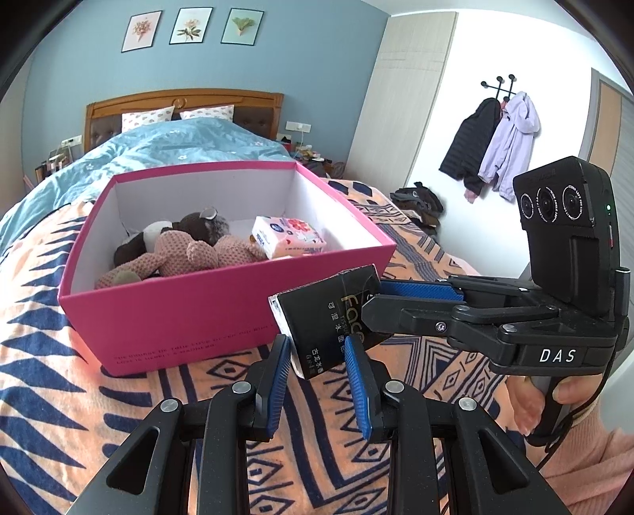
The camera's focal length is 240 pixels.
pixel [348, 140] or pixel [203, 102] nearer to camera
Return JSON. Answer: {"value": "pixel [203, 102]"}
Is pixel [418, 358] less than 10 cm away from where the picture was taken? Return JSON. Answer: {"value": false}
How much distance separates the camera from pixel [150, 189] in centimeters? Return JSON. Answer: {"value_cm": 27}
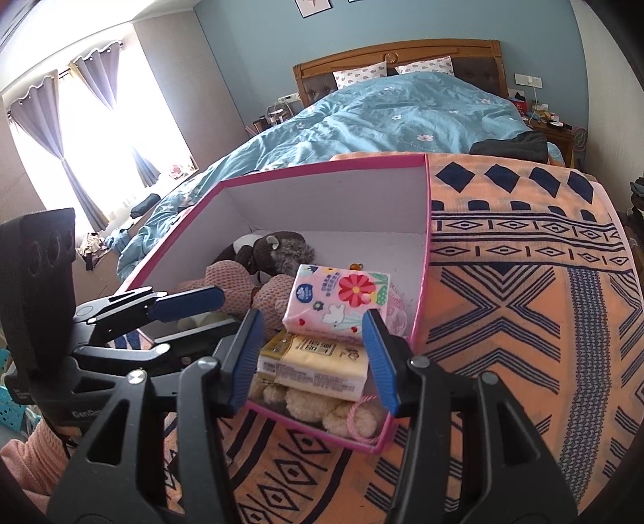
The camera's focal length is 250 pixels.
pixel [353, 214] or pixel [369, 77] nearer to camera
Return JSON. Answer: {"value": "pixel [353, 214]"}
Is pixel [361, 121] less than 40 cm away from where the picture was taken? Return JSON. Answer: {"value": false}
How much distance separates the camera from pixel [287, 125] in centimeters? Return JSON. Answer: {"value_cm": 125}
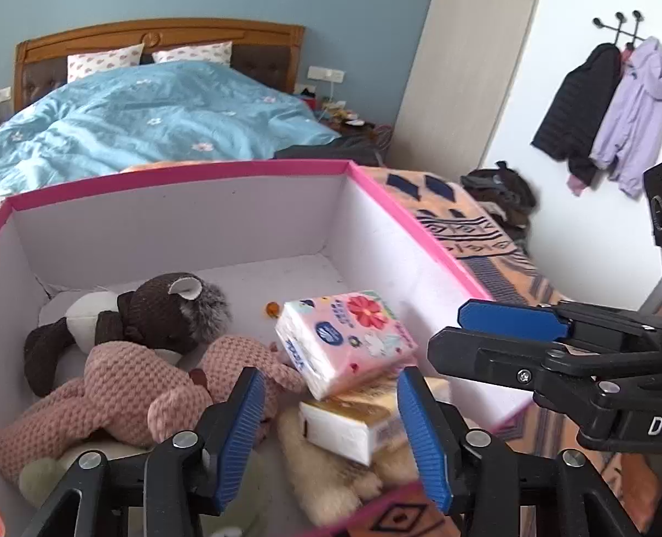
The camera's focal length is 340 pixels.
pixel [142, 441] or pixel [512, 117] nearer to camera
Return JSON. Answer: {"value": "pixel [142, 441]"}
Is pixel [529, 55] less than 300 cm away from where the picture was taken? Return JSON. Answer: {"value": true}
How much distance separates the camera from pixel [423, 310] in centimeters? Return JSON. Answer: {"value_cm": 23}
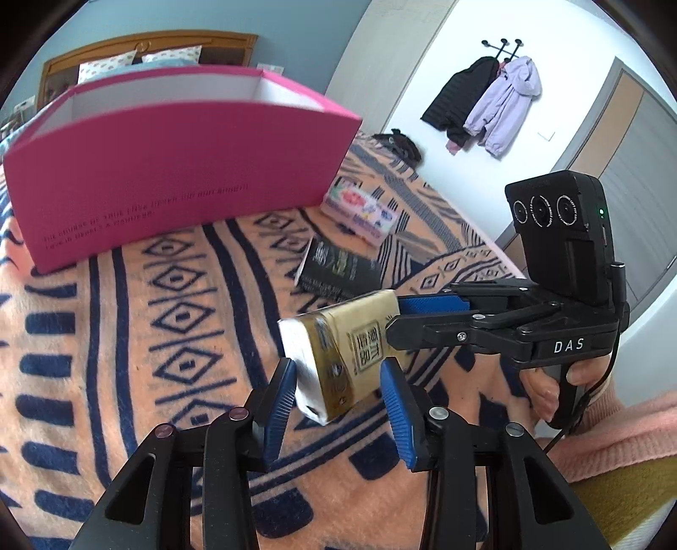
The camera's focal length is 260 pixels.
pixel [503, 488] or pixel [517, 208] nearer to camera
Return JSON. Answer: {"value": "pixel [503, 488]"}
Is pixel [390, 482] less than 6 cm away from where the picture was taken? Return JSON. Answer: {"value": false}
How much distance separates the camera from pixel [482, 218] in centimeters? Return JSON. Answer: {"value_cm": 132}
